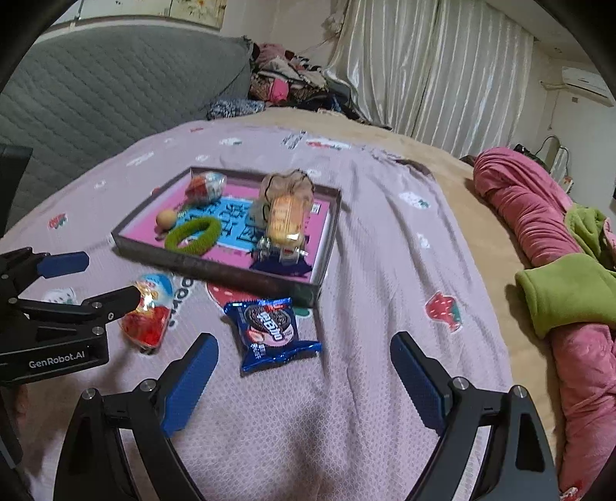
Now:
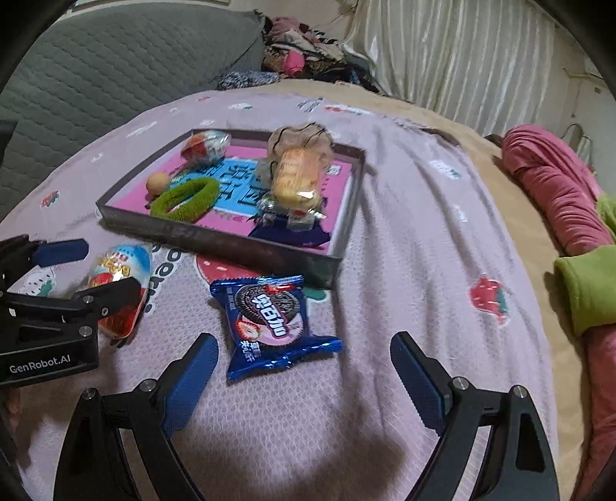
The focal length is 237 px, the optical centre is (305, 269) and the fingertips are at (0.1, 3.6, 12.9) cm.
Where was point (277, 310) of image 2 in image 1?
[275, 323]
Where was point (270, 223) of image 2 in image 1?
[265, 259]
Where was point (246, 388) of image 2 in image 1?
[255, 379]
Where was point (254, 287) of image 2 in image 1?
[257, 307]
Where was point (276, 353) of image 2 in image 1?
[276, 352]
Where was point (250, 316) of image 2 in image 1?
[257, 327]
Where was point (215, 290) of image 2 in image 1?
[227, 309]
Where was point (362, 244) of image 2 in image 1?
[336, 273]
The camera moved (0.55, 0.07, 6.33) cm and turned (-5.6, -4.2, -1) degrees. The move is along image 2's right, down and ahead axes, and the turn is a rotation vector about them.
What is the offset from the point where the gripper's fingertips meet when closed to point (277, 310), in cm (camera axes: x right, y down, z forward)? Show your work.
In image 1: (275, 323)
Lens distortion: small
With the camera's turn undone = (275, 323) rotated by (5.6, 4.2, 1) degrees = (292, 298)
Shift in x = 292 − 277 = 15 px
Pixels from centre = 292 − 305 = -13 px
Depth = (focal length × move right − pixels from centre × move ahead) ÷ shift = (237 × 0.55 − (-13) × 6.33) ÷ 15 = (130.35 − (-82.29)) ÷ 15 = 212.64 ÷ 15 = 14.2 cm
Right of the camera = (x − centre x) × depth ÷ focal length = (277 − 305) × 14.2 ÷ 237 = -1.7 cm
Down from the camera = (y − centre y) × depth ÷ focal length = (310 − 269) × 14.2 ÷ 237 = 2.5 cm
From the fingertips = (right, down, depth) − fingertips = (-1.7, 2.5, 14.2) − (0.1, 3.6, 12.9) = (-1.8, -1.1, 1.3) cm
Would closing now pinch that exact spot? maybe
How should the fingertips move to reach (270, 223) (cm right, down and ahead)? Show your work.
In image 1: (265, 259)
Lens distortion: small
With the camera's turn undone = (265, 259) rotated by (5.6, 4.2, 1) degrees = (283, 235)
Shift in x = 283 − 270 = 13 px
Pixels from centre = 283 − 305 = -22 px
Depth = (focal length × move right − pixels from centre × move ahead) ÷ shift = (237 × 0.55 − (-22) × 6.33) ÷ 13 = (130.35 − (-139.26)) ÷ 13 = 269.61 ÷ 13 = 20.7 cm
Right of the camera ≈ -3.2 cm
Down from the camera ≈ -4.1 cm
From the fingertips = (right, down, depth) − fingertips = (-3.2, -4.1, 20.7) − (0.1, 3.6, 12.9) = (-3.3, -7.7, 7.8) cm
Would closing now pinch that exact spot? no
